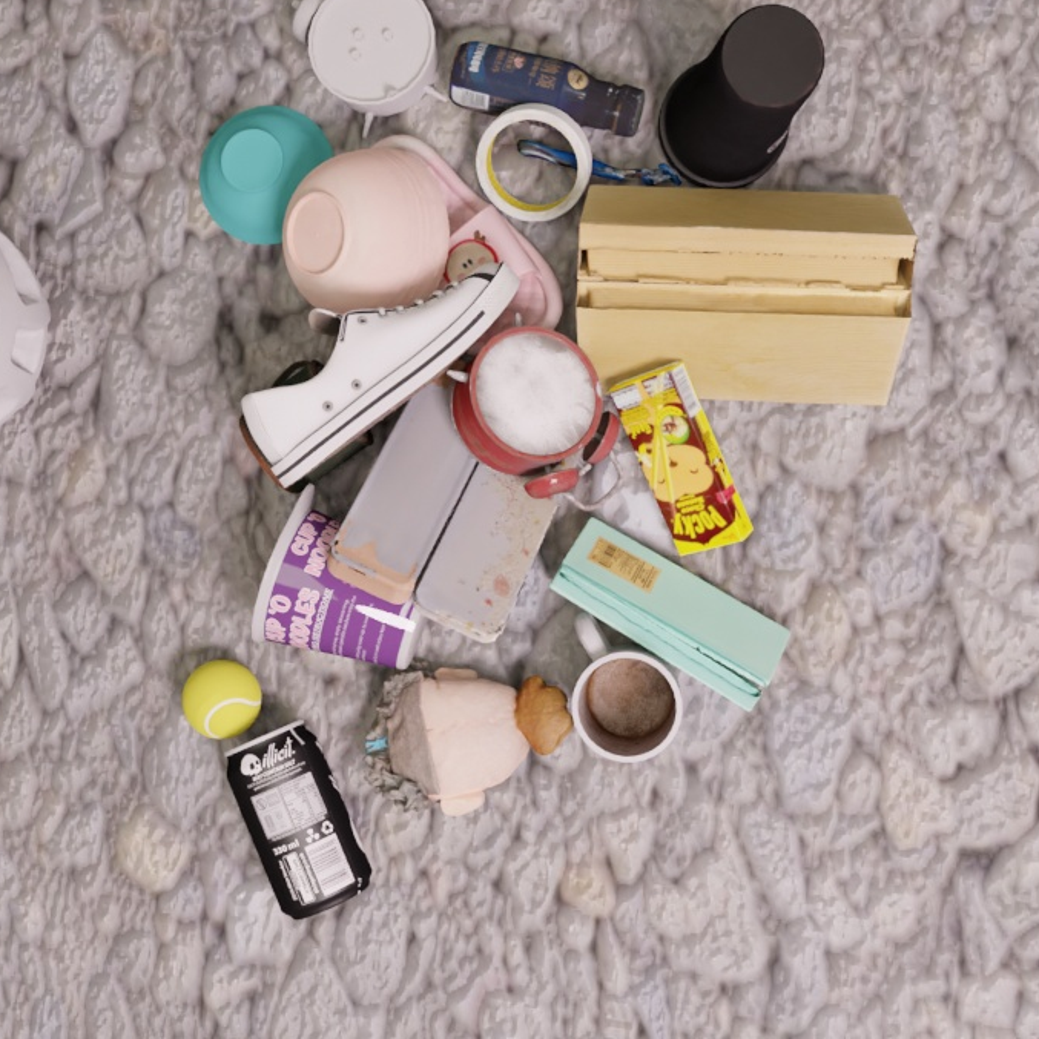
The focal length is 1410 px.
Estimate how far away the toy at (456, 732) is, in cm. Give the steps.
Opposite edges: (364, 740), (565, 740)
Physical size across the line of sight ≈ 16.3 cm
Size in pixels = 565 - 364 = 201 px
Depth = focal length · physical size / size in pixels = 1410 · 16.3 / 201 = 114.3 cm
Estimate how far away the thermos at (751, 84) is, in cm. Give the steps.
Opposite edges: (816, 27), (676, 170)
Physical size across the line of sight ≈ 15.1 cm
Size in pixels = √((816 - 676)² + (170 - 27)²) = 200 px
Depth = focal length · physical size / size in pixels = 1410 · 15.1 / 200 = 106.5 cm
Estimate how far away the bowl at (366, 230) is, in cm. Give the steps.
Opposite edges: (283, 230), (451, 230)
Physical size across the line of sight ≈ 13.5 cm
Size in pixels = 451 - 283 = 168 px
Depth = focal length · physical size / size in pixels = 1410 · 13.5 / 168 = 113.3 cm
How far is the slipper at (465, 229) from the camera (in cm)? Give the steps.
Opposite edges: (398, 134), (552, 329)
Physical size across the line of sight ≈ 20.5 cm
Size in pixels = √((552 - 398)² + (329 - 134)²) = 248 px
Depth = focal length · physical size / size in pixels = 1410 · 20.5 / 248 = 116.6 cm
